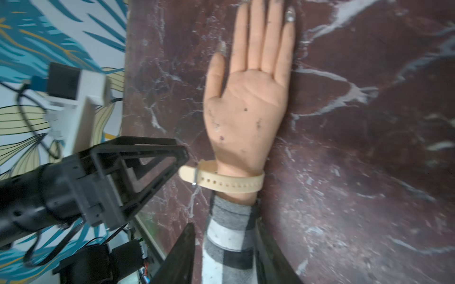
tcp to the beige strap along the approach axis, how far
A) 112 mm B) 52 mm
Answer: B)
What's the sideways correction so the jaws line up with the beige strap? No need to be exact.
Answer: right by 6 mm
